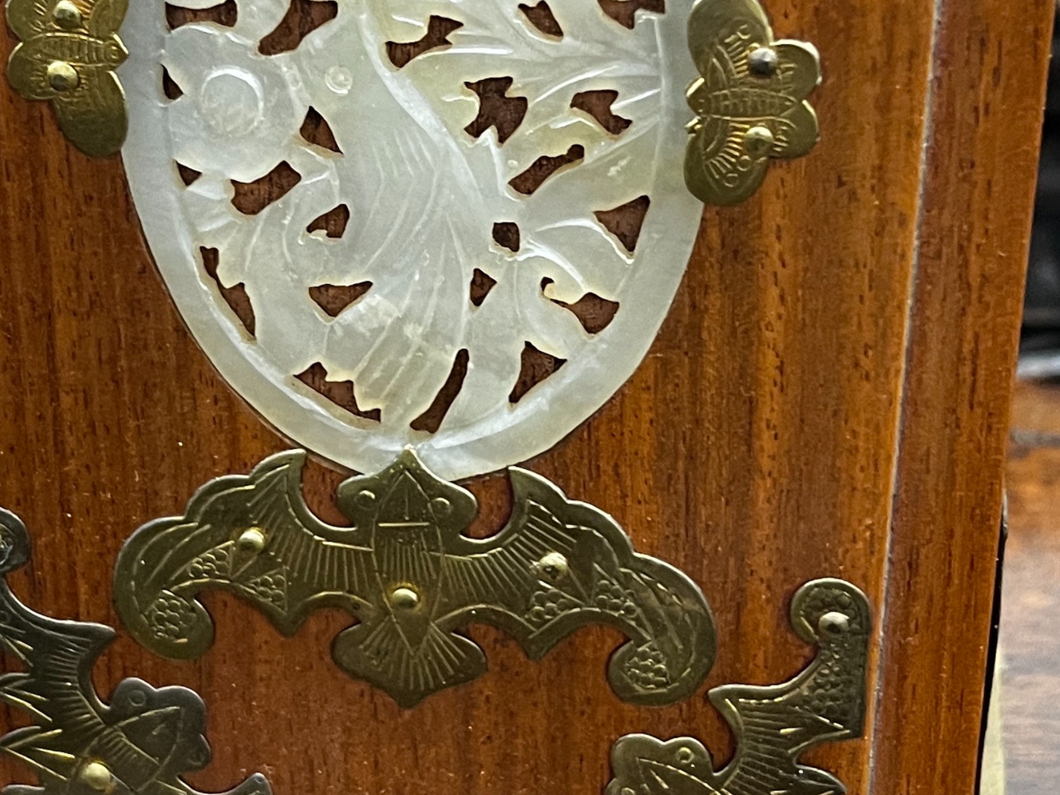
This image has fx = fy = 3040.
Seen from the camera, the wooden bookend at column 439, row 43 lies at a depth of 25.6 cm.
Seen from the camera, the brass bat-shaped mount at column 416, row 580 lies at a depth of 27.1 cm.
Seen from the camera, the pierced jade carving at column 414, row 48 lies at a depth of 25.6 cm.
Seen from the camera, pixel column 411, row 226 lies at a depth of 26.2 cm.
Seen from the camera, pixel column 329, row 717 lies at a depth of 27.8 cm.
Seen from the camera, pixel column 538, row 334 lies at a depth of 26.2 cm.
